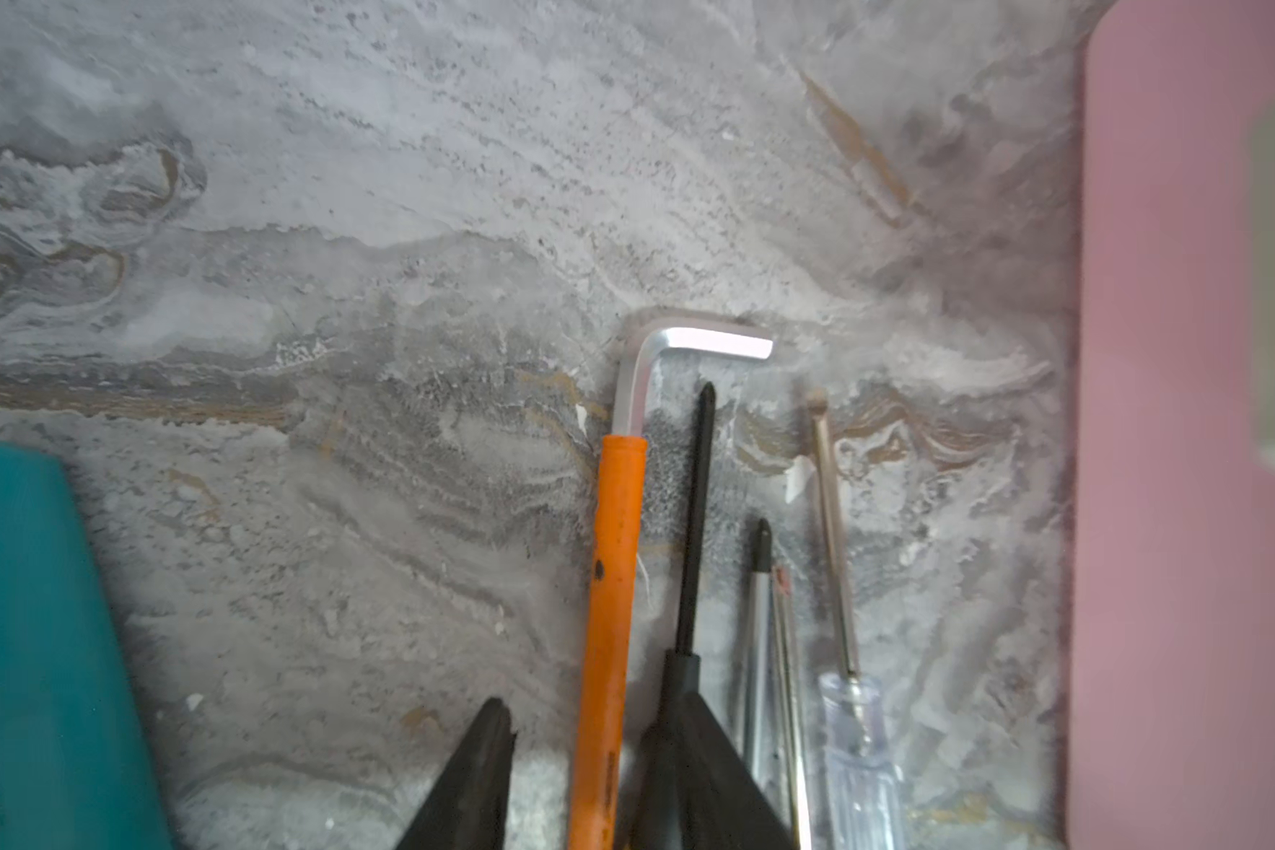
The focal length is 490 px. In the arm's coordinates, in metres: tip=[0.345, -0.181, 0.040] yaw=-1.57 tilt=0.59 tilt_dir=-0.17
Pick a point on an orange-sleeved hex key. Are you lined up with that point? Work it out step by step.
Orange-sleeved hex key: pixel (613, 585)
Where the gripper would land: (575, 685)
Error right in the picture ≈ 0.009 m
Error up in the picture ≈ 0.022 m
Picture right, in the arm's axes = (cos(yaw), sin(yaw)) = (cos(-1.57), sin(-1.57)) = (0.001, -1.000)
Picture up, in the arm's axes = (-sin(yaw), cos(yaw)) = (1.000, 0.001)
Move = error right × picture right + error up × picture up = 0.009 × (0.001, -1.000) + 0.022 × (1.000, 0.001) = (0.022, -0.009) m
Goal = tip + move = (0.345, -0.181) + (0.022, -0.009) = (0.367, -0.190) m
Distance to move = √(0.022² + (-0.009)²) = 0.024 m
Lined up (within 0.02 m)? 0.024 ≥ 0.02, so no
